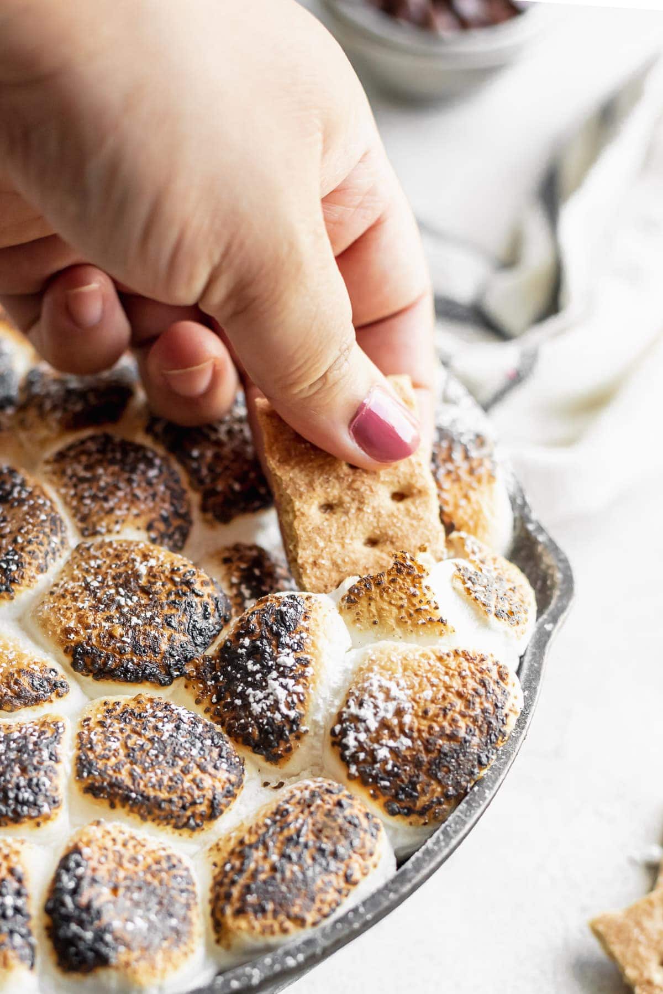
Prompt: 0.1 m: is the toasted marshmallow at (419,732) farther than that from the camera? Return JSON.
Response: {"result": true}

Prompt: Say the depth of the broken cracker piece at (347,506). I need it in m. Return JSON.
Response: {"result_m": 0.303}

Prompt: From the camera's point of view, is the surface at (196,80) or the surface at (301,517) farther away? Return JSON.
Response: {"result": "surface at (301,517)"}

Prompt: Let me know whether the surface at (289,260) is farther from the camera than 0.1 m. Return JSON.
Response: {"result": true}

